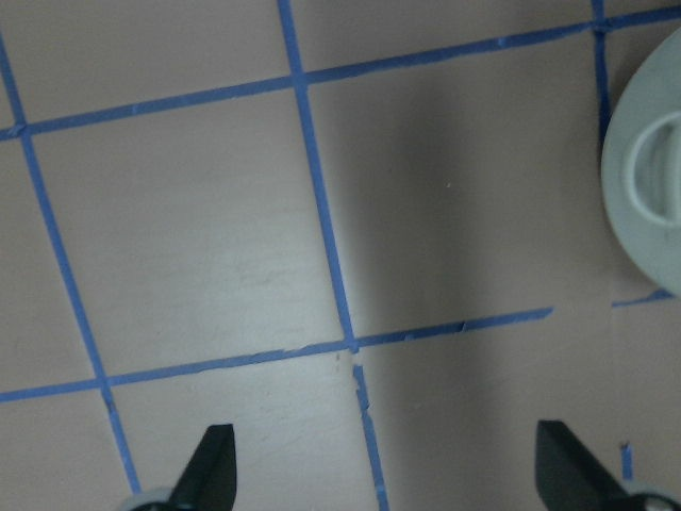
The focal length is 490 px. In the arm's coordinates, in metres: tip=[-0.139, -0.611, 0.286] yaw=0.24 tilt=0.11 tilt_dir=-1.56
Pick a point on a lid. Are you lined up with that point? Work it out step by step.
Lid: pixel (642, 149)
Spot straight below the gripper: (365, 253)
Error right in the image: about 0.209 m
Error up in the image: about 0.090 m
Image right, in the arm's axes = (cos(yaw), sin(yaw)) = (cos(0.24), sin(0.24)) = (0.971, 0.238)
Image up, in the arm's axes = (-sin(yaw), cos(yaw)) = (-0.238, 0.971)
Move = error right * image right + error up * image up = 0.209 * (0.971, 0.238) + 0.090 * (-0.238, 0.971) = (0.182, 0.137) m
Goal = tip + move = (-0.139, -0.611) + (0.182, 0.137) = (0.043, -0.474) m
Distance to move = sqrt(0.182^2 + 0.137^2) = 0.228 m
Lined up (within 0.02 m)? 0.228 >= 0.02, so no
